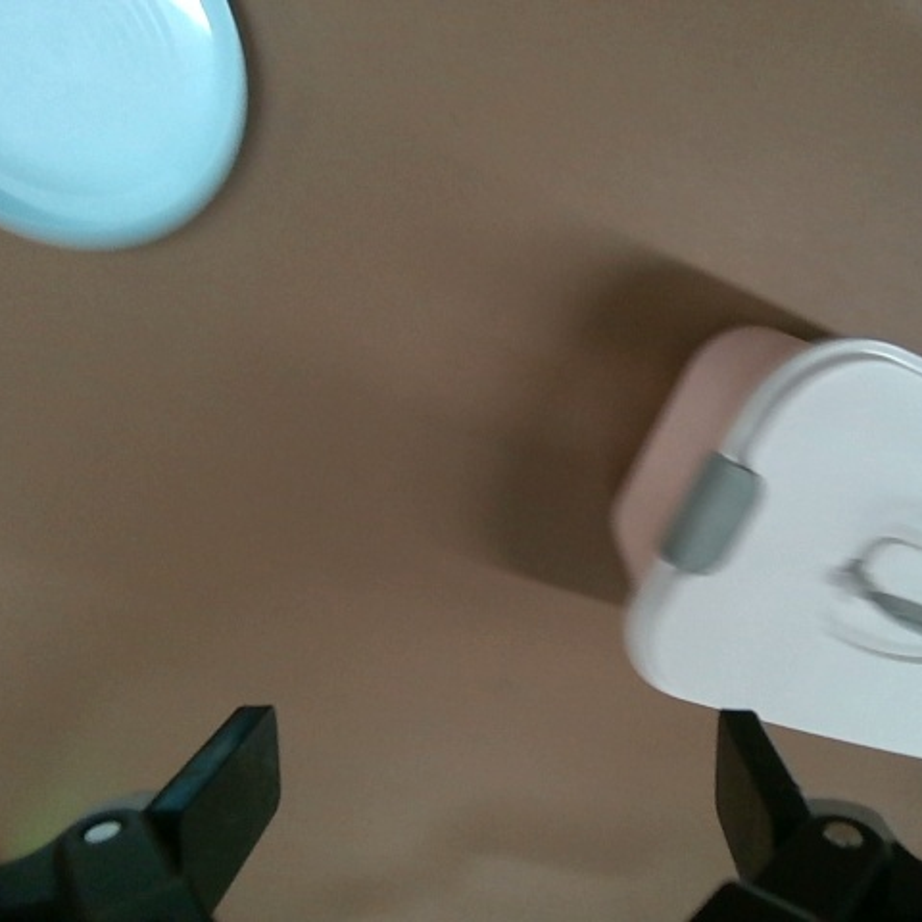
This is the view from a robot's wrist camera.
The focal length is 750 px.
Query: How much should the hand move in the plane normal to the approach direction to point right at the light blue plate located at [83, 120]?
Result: left 23.8 cm, then up 22.9 cm
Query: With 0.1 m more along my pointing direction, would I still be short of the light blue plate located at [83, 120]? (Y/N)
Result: Y
